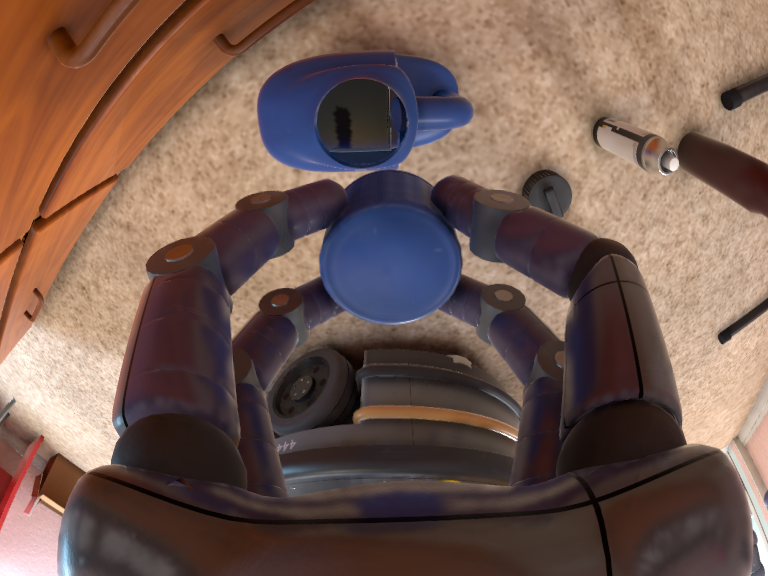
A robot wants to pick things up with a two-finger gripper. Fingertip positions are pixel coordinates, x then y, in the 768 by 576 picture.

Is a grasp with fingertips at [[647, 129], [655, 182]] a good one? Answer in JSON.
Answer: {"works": true}

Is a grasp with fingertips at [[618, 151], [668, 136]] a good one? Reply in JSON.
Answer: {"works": false, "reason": "slips"}

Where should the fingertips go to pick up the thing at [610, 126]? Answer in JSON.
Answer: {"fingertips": [[655, 125], [656, 183]]}

